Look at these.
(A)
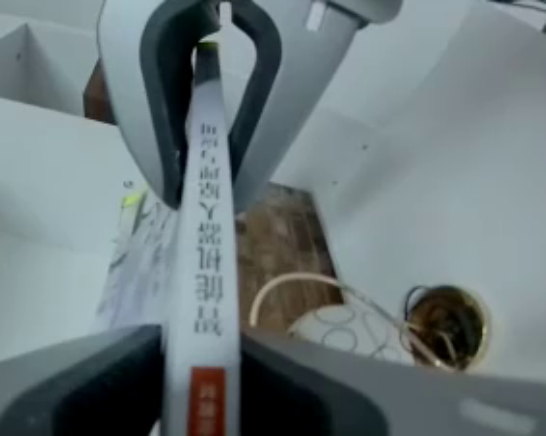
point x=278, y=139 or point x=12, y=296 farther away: point x=12, y=296
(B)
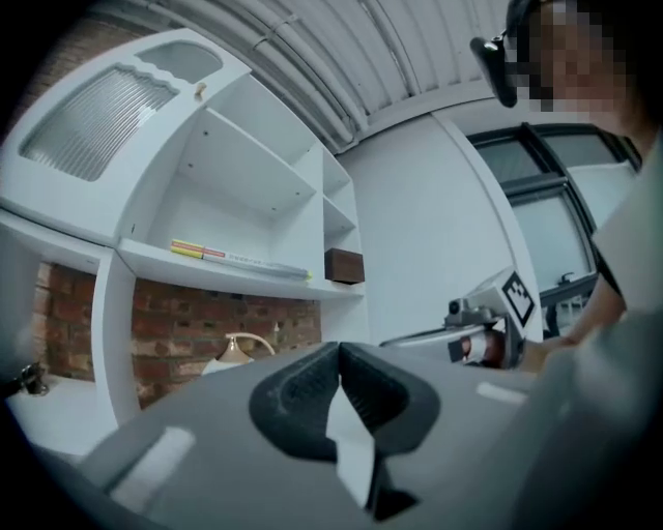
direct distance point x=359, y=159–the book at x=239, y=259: 147.7 centimetres
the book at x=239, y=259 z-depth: 22.7 centimetres
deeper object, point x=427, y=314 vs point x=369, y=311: point x=369, y=311
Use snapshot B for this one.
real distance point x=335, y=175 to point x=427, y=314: 88.6 centimetres
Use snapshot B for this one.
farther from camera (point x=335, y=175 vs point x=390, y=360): point x=335, y=175
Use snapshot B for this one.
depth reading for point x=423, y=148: 96.4 centimetres
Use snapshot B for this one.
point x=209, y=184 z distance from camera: 38.8 centimetres
